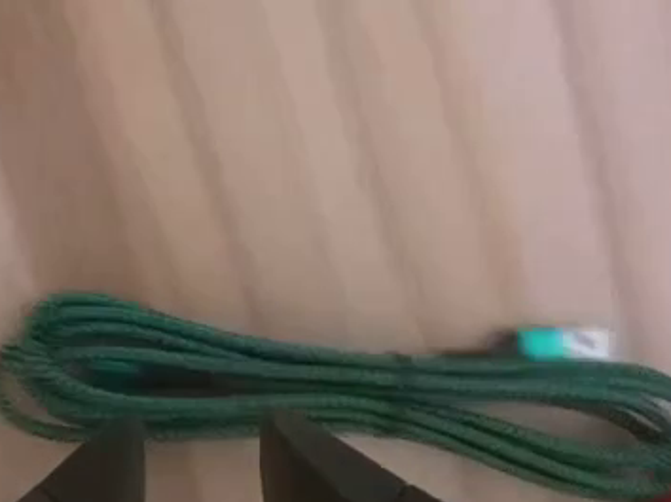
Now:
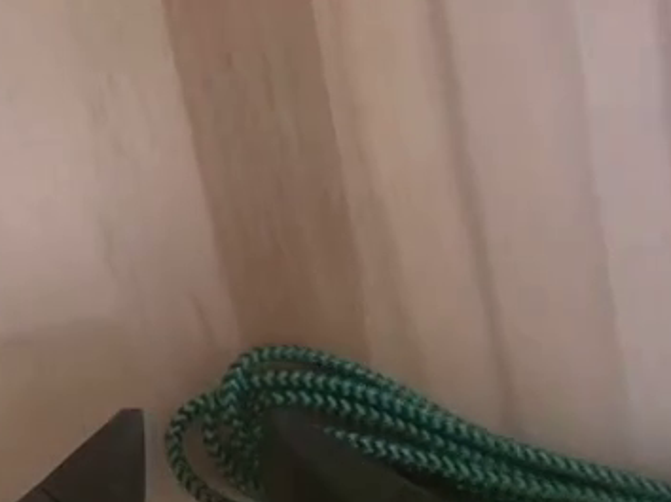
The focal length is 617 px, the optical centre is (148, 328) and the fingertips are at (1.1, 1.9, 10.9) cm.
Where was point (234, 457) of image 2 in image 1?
[40, 383]
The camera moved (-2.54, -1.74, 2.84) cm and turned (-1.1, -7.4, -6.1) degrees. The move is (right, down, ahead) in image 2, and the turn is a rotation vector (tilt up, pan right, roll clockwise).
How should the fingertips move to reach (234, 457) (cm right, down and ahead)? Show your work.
Same point in image 1: (40, 383)
Lens distortion: small
Corrected for the turn = (40, 383) rotated by (1.1, 7.4, 6.1) degrees = (116, 363)
Shift in x = 116 - 234 = -118 px
Pixels from centre = 116 - 148 = -32 px
Depth = (focal length × move right - pixels from centre × move ahead) / shift = (617 × (-2.54) - (-32) × 2.84) / (-118) = (-1567.18 - (-90.88)) / (-118) = -1476.3 / (-118) = 12.5 cm
Right of the camera = (x - centre x) × depth / focal length = (234 - 148) × 12.5 / 617 = 1.7 cm
Down from the camera = (y - centre y) × depth / focal length = (457 - 328) × 12.5 / 617 = 2.6 cm
From the fingertips = (right, down, depth) - fingertips = (1.7, 2.6, 12.5) - (1.1, 1.9, 10.9) = (0.6, 0.7, 1.6) cm
Is that point where the fingertips would close? maybe
